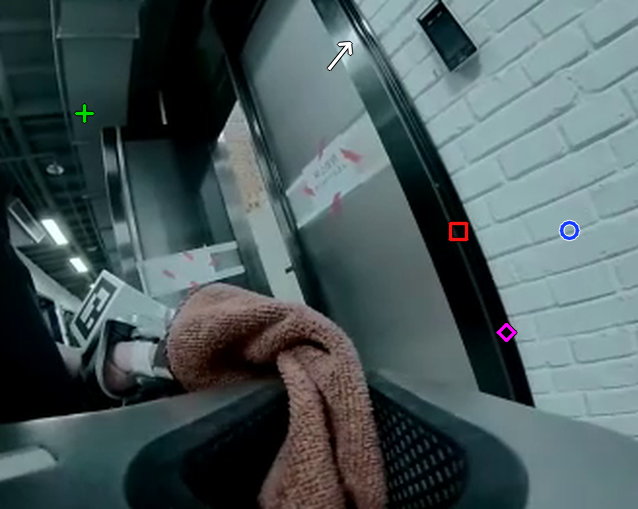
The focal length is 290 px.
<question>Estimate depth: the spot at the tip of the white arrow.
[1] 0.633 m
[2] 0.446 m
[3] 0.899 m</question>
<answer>1</answer>
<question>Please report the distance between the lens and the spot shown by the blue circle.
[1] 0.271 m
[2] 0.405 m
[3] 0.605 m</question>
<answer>2</answer>
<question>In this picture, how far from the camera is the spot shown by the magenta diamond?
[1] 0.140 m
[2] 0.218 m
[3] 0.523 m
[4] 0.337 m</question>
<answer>3</answer>
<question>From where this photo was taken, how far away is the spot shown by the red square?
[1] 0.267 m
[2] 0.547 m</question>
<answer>2</answer>
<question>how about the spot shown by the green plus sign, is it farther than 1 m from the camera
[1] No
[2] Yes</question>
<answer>2</answer>
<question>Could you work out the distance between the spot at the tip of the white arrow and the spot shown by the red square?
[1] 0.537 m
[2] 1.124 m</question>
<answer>1</answer>
